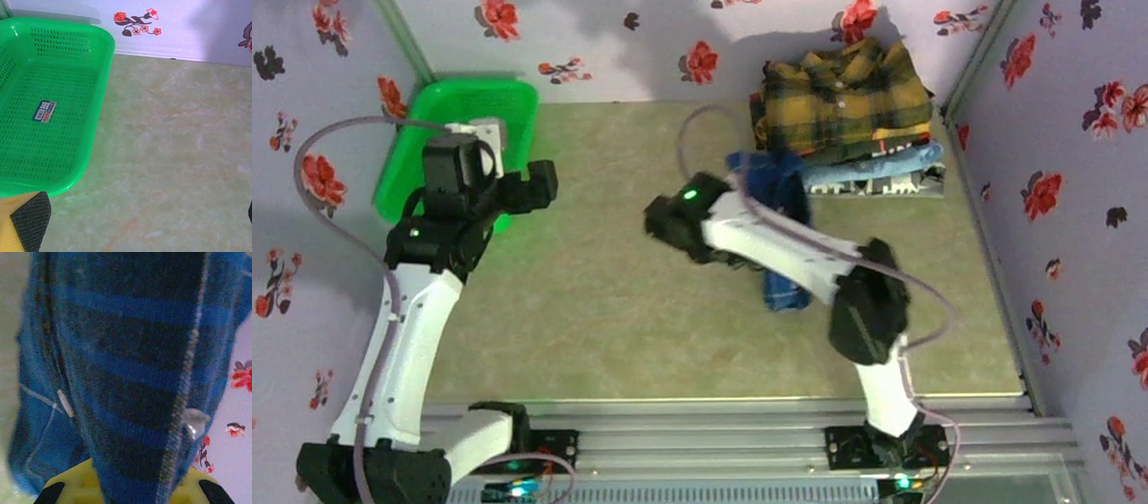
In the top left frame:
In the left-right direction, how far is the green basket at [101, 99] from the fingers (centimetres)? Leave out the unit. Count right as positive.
-8.8
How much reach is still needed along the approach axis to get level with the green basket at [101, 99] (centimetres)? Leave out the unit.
27.1
